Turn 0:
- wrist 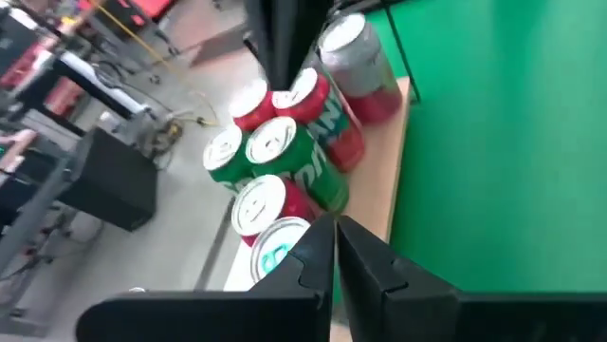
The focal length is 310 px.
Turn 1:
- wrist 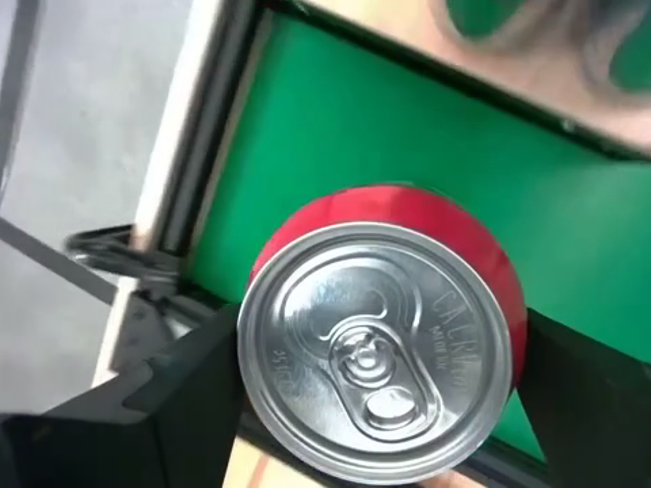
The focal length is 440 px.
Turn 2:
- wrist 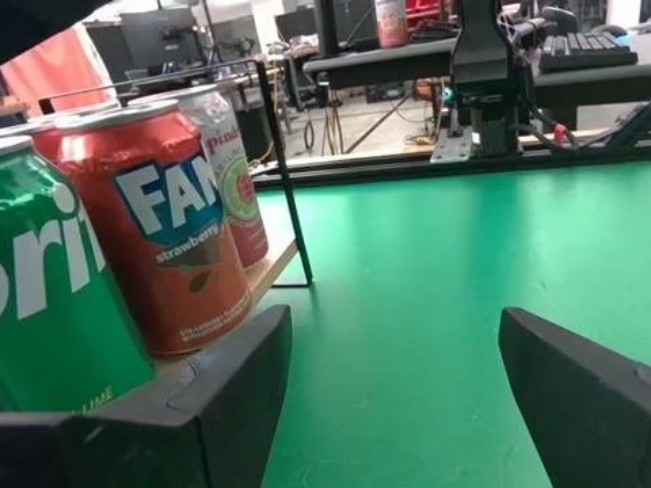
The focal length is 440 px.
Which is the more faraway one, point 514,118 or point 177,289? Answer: point 514,118
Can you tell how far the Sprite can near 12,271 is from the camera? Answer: 0.14m
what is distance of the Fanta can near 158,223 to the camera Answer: 0.21m
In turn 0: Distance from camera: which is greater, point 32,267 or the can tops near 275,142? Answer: point 32,267
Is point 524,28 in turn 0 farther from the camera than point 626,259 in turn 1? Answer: yes
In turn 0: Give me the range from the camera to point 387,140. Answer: 0.37m
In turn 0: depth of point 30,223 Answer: 2.19m
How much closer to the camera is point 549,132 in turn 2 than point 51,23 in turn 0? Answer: 2.11m
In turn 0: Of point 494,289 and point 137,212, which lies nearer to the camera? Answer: point 494,289
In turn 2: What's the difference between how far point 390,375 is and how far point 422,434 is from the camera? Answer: 0.04m
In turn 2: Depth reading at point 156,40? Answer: 3.69m
